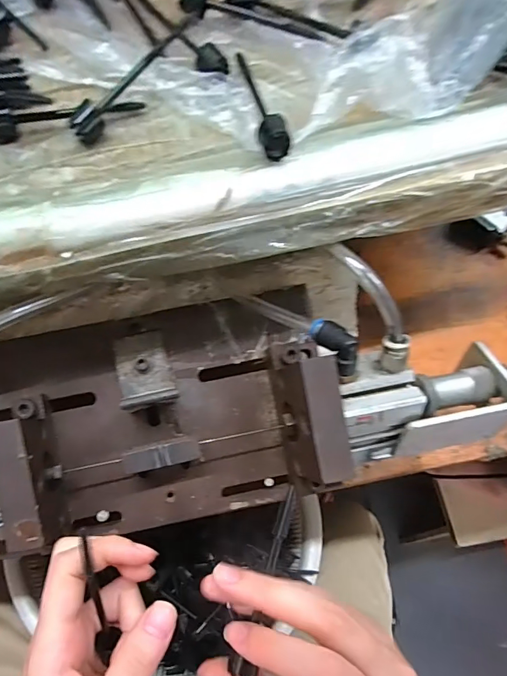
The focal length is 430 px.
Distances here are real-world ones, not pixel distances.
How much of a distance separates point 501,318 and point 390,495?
0.72m

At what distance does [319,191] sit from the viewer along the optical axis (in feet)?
0.83

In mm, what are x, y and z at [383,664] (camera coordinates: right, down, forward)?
(54, 137, 162)

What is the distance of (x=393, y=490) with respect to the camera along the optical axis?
101.1 centimetres

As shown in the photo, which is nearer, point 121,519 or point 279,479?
point 121,519

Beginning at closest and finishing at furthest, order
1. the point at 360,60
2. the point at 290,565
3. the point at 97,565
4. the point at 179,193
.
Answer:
the point at 97,565, the point at 179,193, the point at 360,60, the point at 290,565

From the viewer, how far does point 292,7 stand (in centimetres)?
31.9

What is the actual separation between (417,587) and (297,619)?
3.245 ft

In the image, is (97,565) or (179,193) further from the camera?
(179,193)

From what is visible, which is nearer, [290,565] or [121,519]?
[121,519]

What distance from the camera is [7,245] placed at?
207 mm

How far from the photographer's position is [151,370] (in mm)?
293

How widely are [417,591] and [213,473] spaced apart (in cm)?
91.9

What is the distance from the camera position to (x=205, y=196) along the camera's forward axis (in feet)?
0.77

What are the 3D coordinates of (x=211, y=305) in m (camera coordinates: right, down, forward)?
(-0.033, -0.016, 0.315)

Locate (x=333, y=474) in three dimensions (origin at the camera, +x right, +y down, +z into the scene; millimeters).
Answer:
(43, 80, 238)

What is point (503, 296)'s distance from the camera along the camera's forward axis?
0.42 metres

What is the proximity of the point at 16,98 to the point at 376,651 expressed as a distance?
321mm

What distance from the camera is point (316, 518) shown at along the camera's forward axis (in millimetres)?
477

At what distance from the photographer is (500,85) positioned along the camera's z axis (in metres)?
0.30

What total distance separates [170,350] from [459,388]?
18.9 centimetres

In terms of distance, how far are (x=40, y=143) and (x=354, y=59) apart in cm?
16.6

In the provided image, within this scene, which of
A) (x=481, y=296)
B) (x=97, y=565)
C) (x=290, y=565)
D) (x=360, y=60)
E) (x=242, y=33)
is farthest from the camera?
(x=290, y=565)
